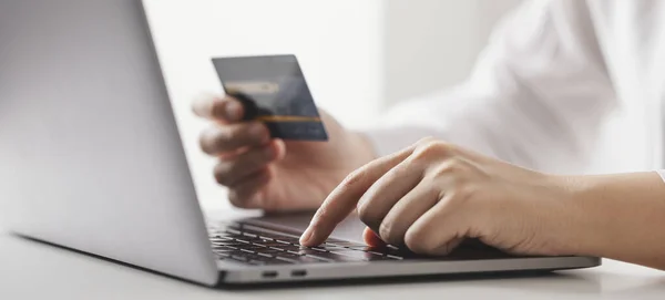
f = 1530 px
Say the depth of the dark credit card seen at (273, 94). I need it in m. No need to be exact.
~0.95 metres
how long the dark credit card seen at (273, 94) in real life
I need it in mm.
~83 millimetres
